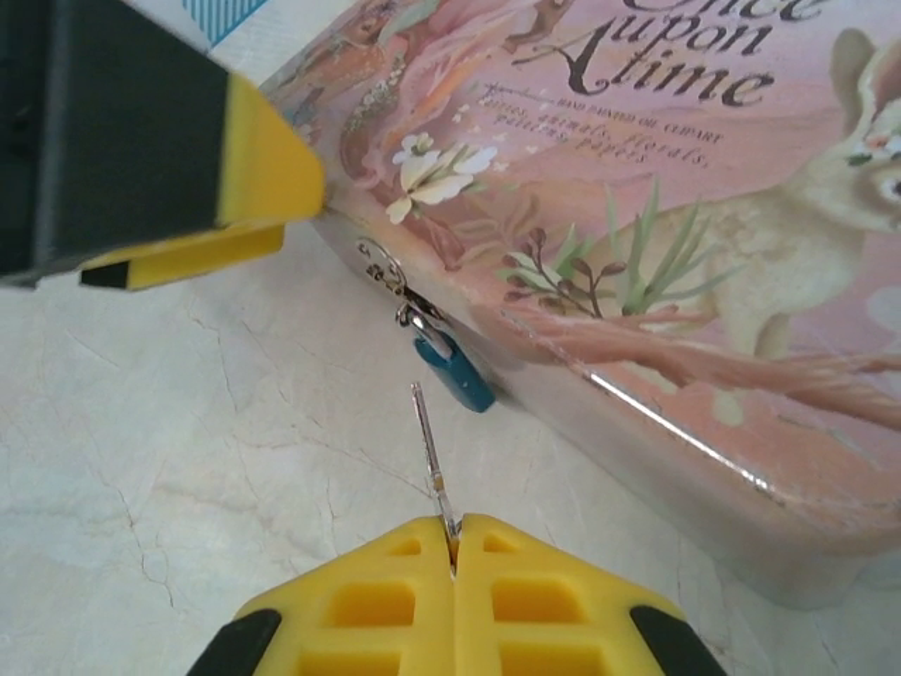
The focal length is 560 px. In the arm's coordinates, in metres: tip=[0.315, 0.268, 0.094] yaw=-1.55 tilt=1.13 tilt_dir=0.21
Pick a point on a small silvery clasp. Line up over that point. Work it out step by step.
Small silvery clasp: pixel (387, 271)
Spot straight below the gripper: (452, 548)
Offset right in the image ≈ -0.022 m
Offset up in the image ≈ 0.080 m
Image right, in the arm's axes = (cos(yaw), sin(yaw)) = (cos(-1.55), sin(-1.55)) = (0.021, -1.000)
Image up, in the arm's axes = (-sin(yaw), cos(yaw)) = (1.000, 0.021)
Move = offset right × image right + offset up × image up = -0.022 × (0.021, -1.000) + 0.080 × (1.000, 0.021) = (0.080, 0.024) m
Target = tip + move = (0.315, 0.268) + (0.080, 0.024) = (0.395, 0.292) m
Length of the move = √(0.080² + 0.024²) = 0.084 m
Lined up before the move (within 0.02 m)? 0.084 ≥ 0.02, so no
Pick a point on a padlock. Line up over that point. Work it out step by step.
Padlock: pixel (455, 373)
Spot straight below the gripper: (452, 548)
Offset right in the image ≈ -0.018 m
Offset up in the image ≈ 0.067 m
Image right, in the arm's axes = (cos(yaw), sin(yaw)) = (cos(-1.55), sin(-1.55)) = (0.021, -1.000)
Image up, in the arm's axes = (-sin(yaw), cos(yaw)) = (1.000, 0.021)
Move = offset right × image right + offset up × image up = -0.018 × (0.021, -1.000) + 0.067 × (1.000, 0.021) = (0.067, 0.019) m
Target = tip + move = (0.315, 0.268) + (0.067, 0.019) = (0.382, 0.287) m
Length of the move = √(0.067² + 0.019²) = 0.070 m
Lined up before the move (within 0.02 m)? 0.070 ≥ 0.02, so no
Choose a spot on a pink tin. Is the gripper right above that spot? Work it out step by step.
Pink tin: pixel (732, 238)
Spot straight below the gripper: (452, 548)
Offset right in the image ≈ 0.058 m
Offset up in the image ≈ 0.050 m
Image right, in the arm's axes = (cos(yaw), sin(yaw)) = (cos(-1.55), sin(-1.55)) = (0.021, -1.000)
Image up, in the arm's axes = (-sin(yaw), cos(yaw)) = (1.000, 0.021)
Move = offset right × image right + offset up × image up = 0.058 × (0.021, -1.000) + 0.050 × (1.000, 0.021) = (0.051, -0.057) m
Target = tip + move = (0.315, 0.268) + (0.051, -0.057) = (0.366, 0.211) m
Length of the move = √(0.051² + (-0.057)²) = 0.076 m
Lined up (within 0.02 m)? 0.076 ≥ 0.02, so no
